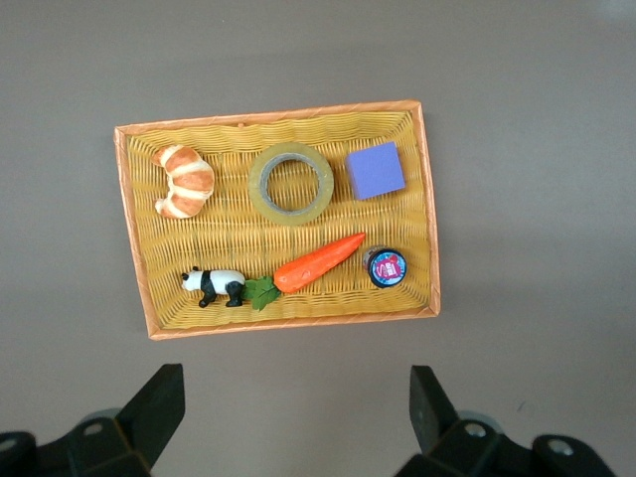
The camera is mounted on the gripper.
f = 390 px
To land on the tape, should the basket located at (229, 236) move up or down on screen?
up
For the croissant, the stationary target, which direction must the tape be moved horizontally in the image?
left
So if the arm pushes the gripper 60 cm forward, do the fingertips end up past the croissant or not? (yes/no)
yes
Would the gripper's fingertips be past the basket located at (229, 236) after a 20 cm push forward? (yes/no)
no
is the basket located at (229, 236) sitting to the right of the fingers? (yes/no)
no
